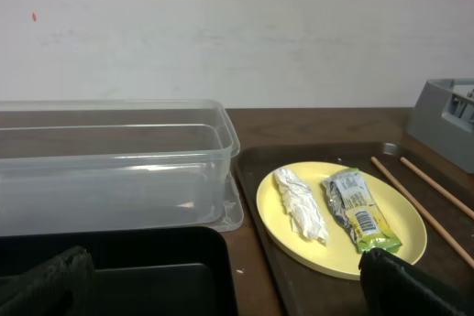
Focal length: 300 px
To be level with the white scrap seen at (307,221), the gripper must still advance 187 mm.
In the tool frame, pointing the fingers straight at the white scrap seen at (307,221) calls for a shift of 86 mm to the right and 128 mm down.
